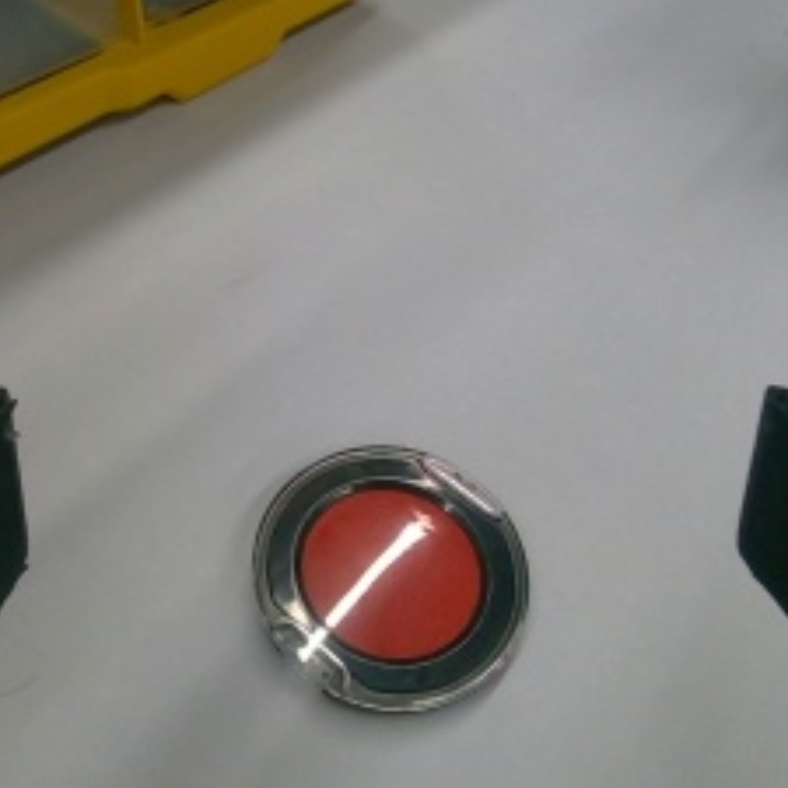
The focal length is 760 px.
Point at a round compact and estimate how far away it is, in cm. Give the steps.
Location: (390, 569)
Edge pixels: (257, 579), (527, 579)
Apparent size = 527 - 257 = 270 px
Actual size ≈ 6.0 cm
Depth = focal length · actual size / apparent size = 760 · 6.0 / 270 = 16.9 cm
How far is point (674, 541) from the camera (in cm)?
18.6
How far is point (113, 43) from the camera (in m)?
0.268
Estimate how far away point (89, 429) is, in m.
0.199
